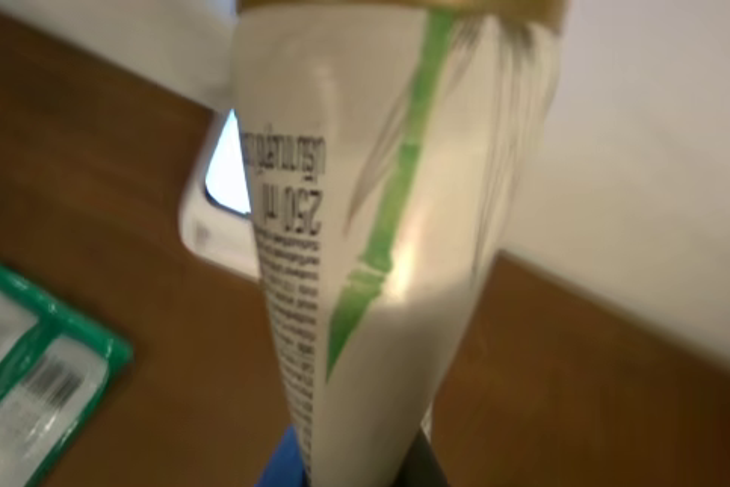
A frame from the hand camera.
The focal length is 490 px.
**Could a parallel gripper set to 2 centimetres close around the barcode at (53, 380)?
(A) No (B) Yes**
A

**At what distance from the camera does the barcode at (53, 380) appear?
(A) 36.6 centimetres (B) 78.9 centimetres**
A

